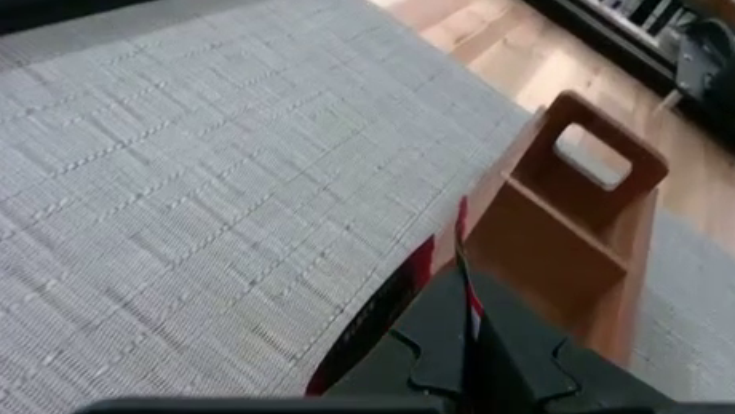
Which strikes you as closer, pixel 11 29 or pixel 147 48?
pixel 11 29

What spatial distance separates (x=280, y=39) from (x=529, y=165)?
0.162 m

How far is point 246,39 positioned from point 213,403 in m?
0.287

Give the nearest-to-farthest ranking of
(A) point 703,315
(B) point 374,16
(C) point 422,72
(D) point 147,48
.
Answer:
(D) point 147,48
(A) point 703,315
(C) point 422,72
(B) point 374,16

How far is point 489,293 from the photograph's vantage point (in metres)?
0.090

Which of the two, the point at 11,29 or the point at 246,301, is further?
the point at 11,29

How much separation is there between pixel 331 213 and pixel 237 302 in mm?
62

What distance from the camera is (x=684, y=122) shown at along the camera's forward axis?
485 mm

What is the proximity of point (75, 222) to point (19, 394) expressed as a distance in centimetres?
5.9

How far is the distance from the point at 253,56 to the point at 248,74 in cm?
1.6

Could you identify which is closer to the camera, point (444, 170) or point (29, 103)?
point (29, 103)

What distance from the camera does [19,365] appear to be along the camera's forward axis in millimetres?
153

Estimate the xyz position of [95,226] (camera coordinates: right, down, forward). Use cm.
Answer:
(-9.4, 0.7, 18.9)

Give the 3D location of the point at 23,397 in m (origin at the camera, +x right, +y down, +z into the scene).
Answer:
(-0.092, 0.051, 0.148)

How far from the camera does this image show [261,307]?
191 mm

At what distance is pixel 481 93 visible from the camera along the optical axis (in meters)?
0.361

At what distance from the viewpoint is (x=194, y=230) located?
202mm

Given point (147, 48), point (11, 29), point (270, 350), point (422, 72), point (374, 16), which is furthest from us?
point (374, 16)

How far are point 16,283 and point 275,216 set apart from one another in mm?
88

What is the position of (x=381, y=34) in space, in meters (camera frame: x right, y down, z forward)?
(0.010, -0.120, 0.361)

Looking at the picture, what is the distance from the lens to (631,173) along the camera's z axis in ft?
0.858

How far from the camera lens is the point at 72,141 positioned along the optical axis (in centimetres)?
21.0

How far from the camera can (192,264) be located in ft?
0.631
